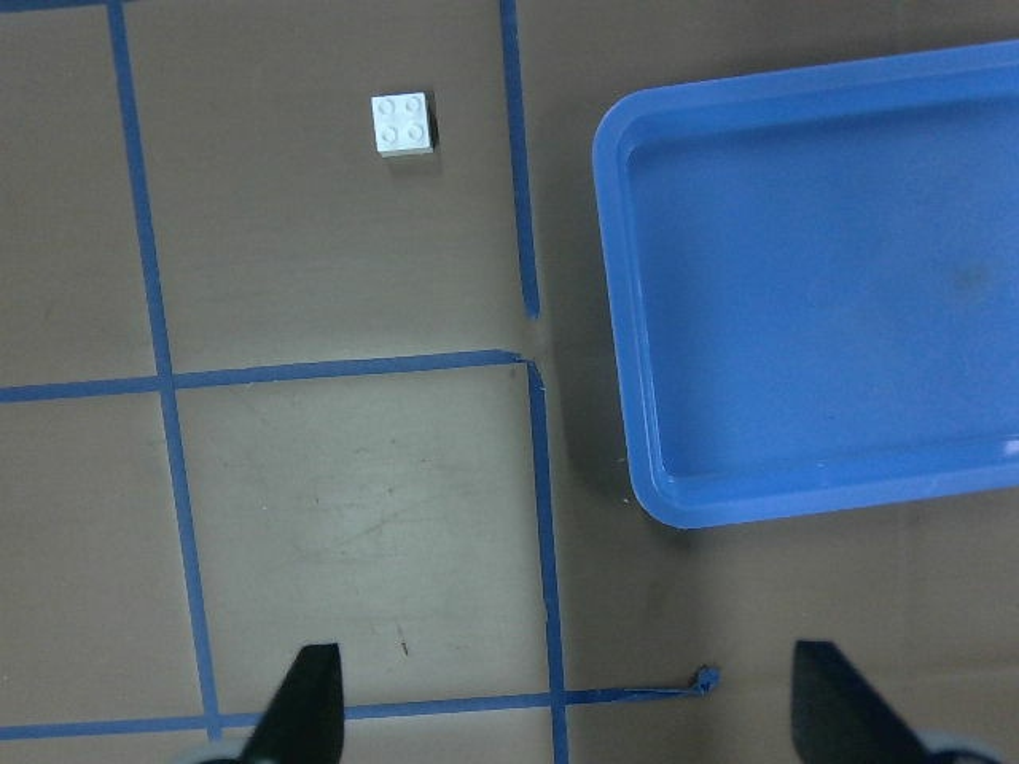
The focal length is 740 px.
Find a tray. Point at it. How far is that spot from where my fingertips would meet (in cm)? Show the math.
Where the fingertips would meet: pixel (570, 649), depth: about 16.0 cm
Tray: pixel (812, 223), depth: about 46.7 cm
Ahead = object depth - fingertip depth = 46.7 - 16.0 = 30.7 cm
Right of the fingertips: about 17.7 cm
Down from the fingertips: about -16.0 cm
Total distance = sqrt(ahead^2 + right^2 + down^2) = sqrt(30.7^2 + 17.7^2 + (-16.0)^2) = 38.9 cm
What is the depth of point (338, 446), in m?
0.490
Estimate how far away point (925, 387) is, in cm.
48.1
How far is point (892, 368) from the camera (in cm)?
47.9
